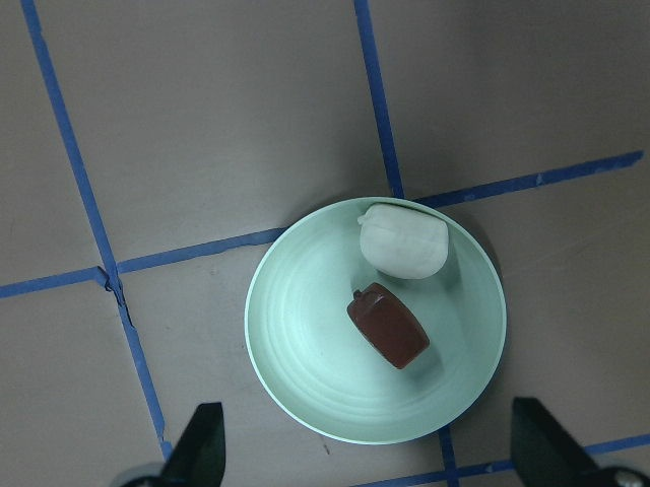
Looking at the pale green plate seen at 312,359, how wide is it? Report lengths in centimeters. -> 19.7 centimeters wide.
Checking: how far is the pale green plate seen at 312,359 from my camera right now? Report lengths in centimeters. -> It's about 38.8 centimeters away.
